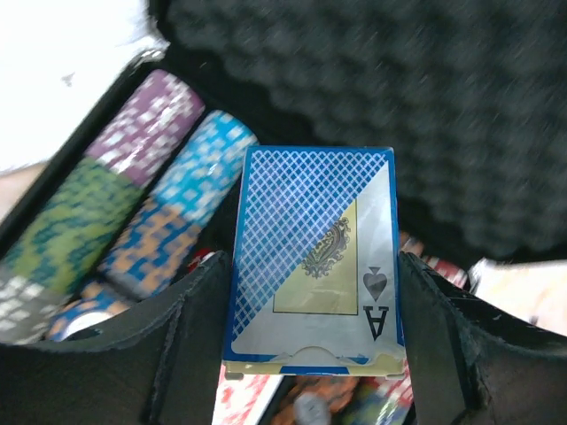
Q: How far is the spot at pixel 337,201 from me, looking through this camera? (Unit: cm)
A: approx. 14.6 centimeters
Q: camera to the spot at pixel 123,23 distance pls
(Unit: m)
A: approx. 0.232 meters
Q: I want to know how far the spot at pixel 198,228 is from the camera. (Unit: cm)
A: approx. 24.6 centimeters
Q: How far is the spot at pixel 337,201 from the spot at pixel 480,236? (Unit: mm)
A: approx. 181 millimeters
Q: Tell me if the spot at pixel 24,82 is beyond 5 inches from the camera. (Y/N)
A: Y
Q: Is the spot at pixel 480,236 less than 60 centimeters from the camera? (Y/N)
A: Y
